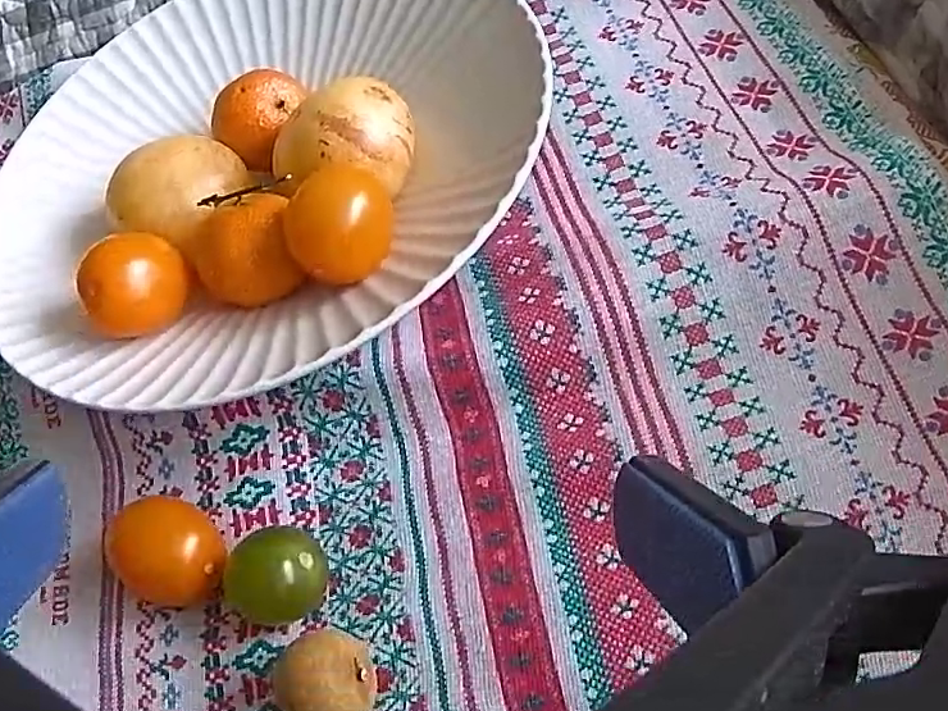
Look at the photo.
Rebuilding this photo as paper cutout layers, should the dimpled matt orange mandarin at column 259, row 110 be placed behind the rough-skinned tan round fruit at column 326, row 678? yes
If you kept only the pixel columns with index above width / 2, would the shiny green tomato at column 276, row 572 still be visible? no
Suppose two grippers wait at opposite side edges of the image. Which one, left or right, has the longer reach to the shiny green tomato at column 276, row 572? right
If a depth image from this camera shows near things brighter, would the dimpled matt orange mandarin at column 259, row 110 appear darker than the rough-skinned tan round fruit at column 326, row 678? yes
